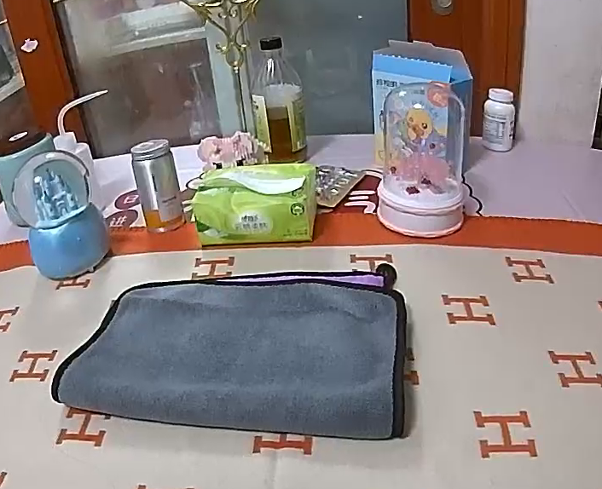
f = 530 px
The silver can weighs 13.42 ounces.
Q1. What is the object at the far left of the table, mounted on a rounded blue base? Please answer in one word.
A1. Globe

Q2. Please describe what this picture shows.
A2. The picture shows a folded grey cloth with black edging on a patterned tablecloth, with various household items arranged behind it.

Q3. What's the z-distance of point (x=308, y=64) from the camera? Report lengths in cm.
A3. 89.8 centimetres

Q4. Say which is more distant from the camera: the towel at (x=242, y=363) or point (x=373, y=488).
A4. the towel at (x=242, y=363)

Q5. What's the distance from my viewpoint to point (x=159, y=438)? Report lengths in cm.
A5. 38.1 centimetres

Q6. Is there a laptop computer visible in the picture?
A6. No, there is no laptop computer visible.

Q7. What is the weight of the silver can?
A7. The silver can weighs 13.42 ounces.

